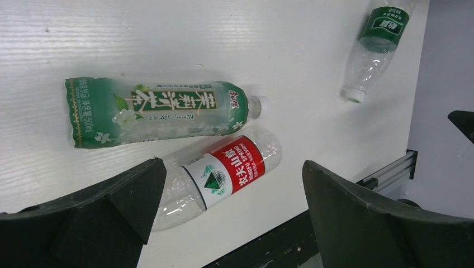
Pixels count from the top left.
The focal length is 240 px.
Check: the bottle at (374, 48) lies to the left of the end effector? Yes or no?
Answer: No
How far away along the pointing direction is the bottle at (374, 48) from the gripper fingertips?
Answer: About 311 mm
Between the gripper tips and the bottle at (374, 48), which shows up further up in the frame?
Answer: The bottle at (374, 48)
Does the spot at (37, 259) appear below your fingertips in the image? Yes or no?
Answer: Yes
